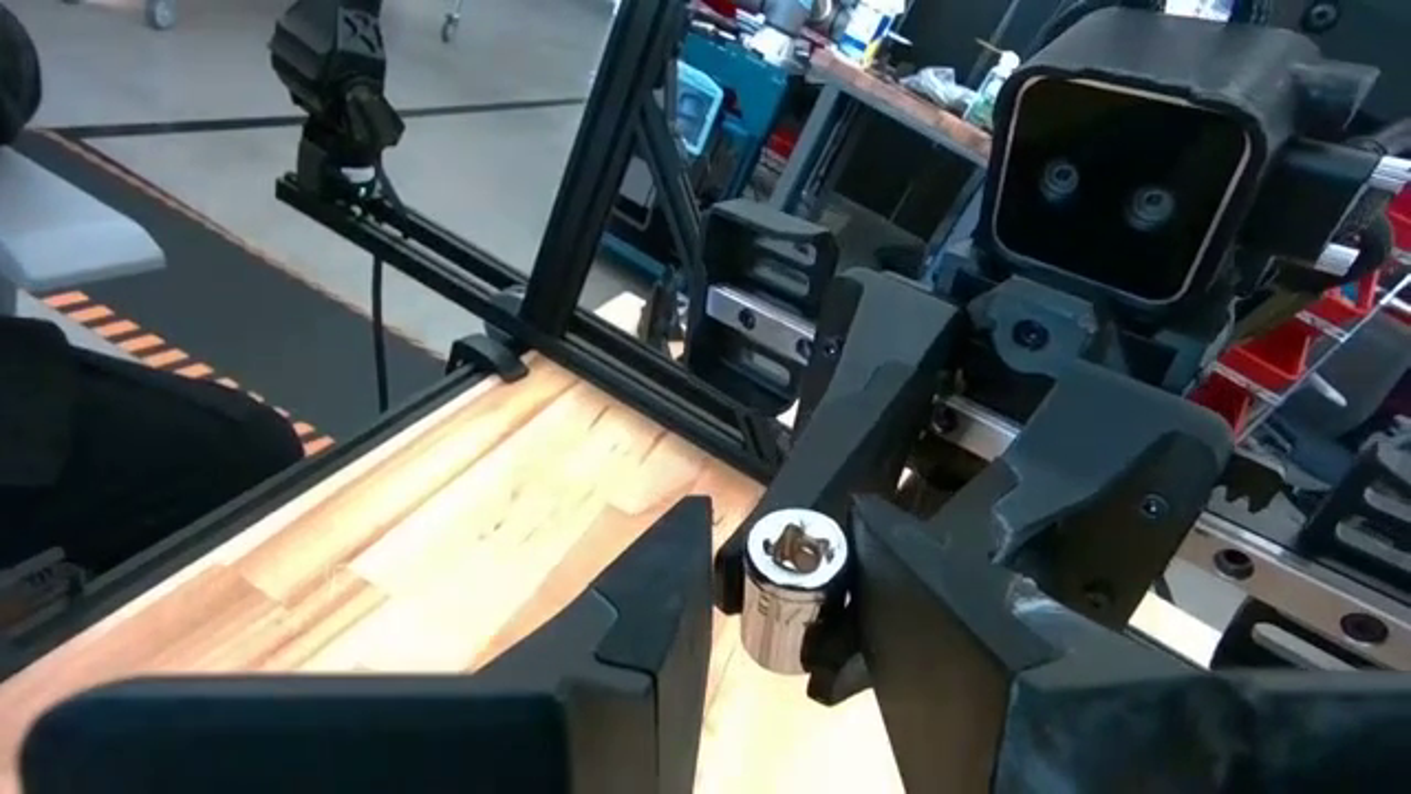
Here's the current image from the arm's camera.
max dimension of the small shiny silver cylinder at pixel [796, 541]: 1 in.
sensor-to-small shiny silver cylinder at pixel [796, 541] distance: 4 in.
